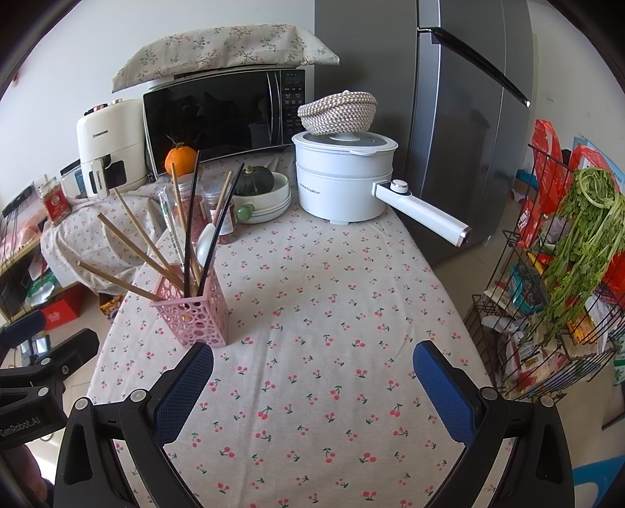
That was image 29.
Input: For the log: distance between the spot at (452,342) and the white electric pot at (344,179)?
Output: ~0.347m
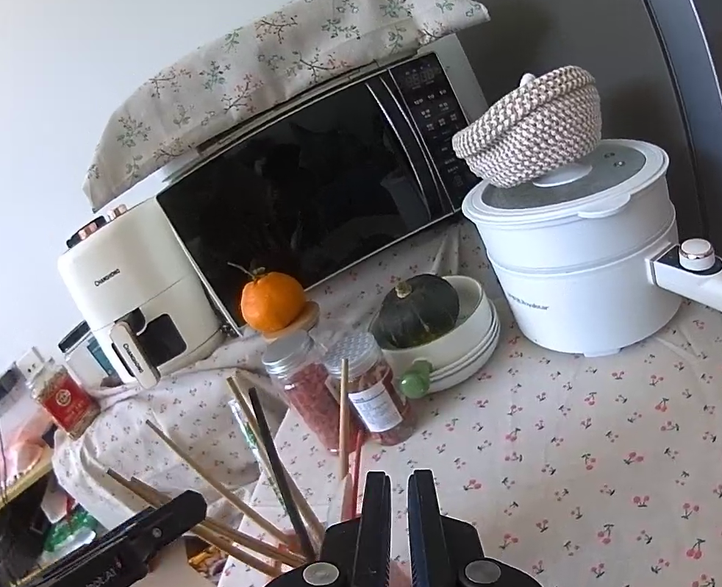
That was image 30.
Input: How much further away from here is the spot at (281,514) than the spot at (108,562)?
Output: ~0.313m
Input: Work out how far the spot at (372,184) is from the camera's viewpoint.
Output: ~0.638m
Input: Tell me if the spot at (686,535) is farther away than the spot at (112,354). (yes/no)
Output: No
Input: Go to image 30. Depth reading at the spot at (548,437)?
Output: ~0.381m
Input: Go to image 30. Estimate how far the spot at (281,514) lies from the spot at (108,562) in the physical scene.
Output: ~0.342m
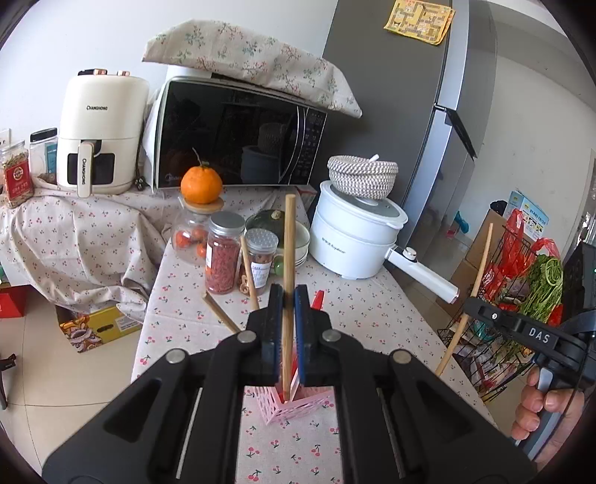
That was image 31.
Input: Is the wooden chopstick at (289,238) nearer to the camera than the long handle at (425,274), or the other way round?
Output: The wooden chopstick
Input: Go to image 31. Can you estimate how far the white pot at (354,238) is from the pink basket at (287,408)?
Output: ~0.375m
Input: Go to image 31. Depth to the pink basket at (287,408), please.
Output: ~0.169m
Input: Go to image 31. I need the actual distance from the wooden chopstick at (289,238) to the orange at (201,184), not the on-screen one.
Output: ~0.310m
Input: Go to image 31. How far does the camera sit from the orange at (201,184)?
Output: ~0.391m
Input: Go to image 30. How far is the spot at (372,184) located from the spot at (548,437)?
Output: ~0.417m
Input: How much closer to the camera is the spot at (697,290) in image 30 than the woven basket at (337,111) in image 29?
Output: 0.077m
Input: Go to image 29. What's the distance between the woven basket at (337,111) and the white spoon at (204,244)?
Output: ~0.360m
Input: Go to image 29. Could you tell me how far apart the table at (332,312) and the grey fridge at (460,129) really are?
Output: ~0.600m
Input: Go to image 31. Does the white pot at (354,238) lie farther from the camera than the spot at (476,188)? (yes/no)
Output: No
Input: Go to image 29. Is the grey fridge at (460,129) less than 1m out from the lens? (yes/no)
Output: Yes
